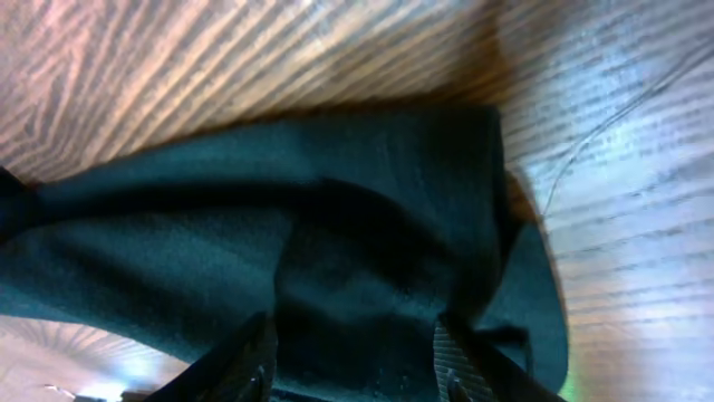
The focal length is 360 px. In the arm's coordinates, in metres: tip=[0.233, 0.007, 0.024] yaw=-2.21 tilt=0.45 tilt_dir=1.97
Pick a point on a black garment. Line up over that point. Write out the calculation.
Black garment: at (280, 225)
Going straight down, the gripper lands at: (367, 278)
Offset right in the picture ≈ -0.028 m
Offset up in the picture ≈ 0.009 m
Picture right, in the arm's axes = (cos(yaw), sin(yaw)) = (cos(-2.21), sin(-2.21)) = (-0.597, -0.803)
Picture up, in the arm's axes = (-sin(yaw), cos(yaw)) = (0.803, -0.597)
Move = offset right · picture right + offset up · picture up = -0.028 · (-0.597, -0.803) + 0.009 · (0.803, -0.597) = (0.024, 0.017) m
Target = tip + move = (0.233, 0.007) + (0.024, 0.017) = (0.257, 0.024) m
Length of the move = √(0.024² + 0.017²) = 0.029 m
Lined up already (within 0.02 m)? 0.029 ≥ 0.02, so no
